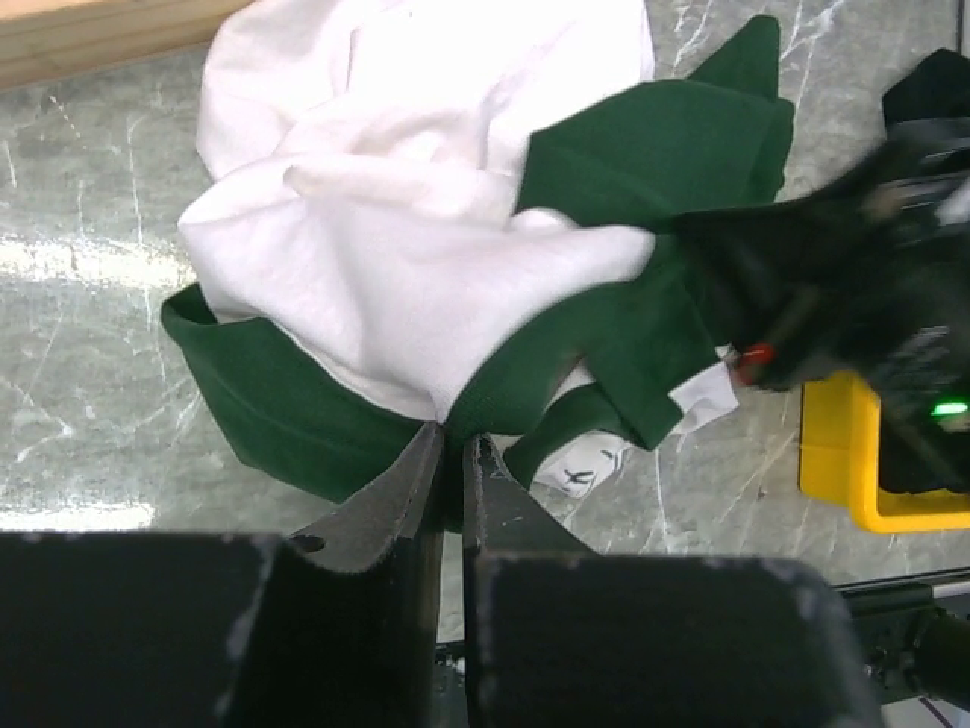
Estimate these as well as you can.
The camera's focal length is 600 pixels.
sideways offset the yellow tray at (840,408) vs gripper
243 mm to the right.
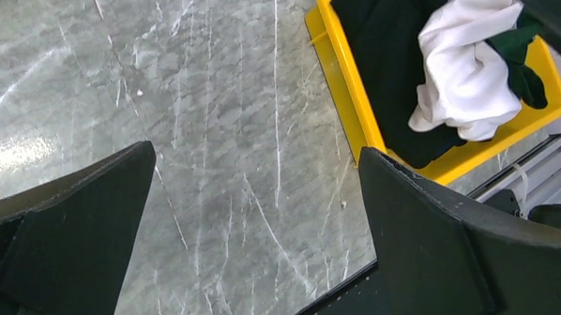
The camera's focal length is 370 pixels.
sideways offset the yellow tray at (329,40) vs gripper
66 mm to the right.
